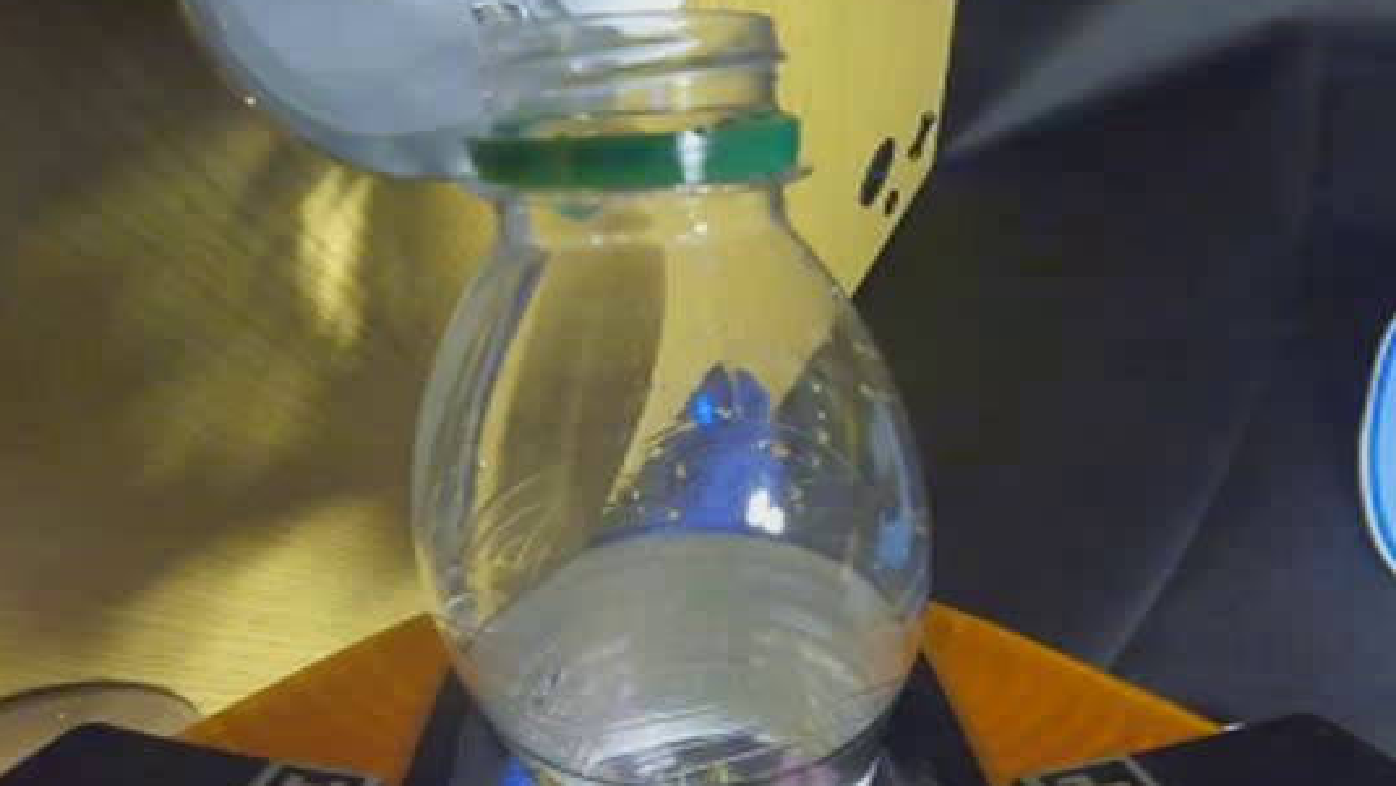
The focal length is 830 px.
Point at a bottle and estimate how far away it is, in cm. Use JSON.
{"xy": [669, 507], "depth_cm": 8.6}
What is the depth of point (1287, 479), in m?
0.39
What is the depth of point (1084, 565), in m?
0.42
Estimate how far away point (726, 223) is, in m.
0.09
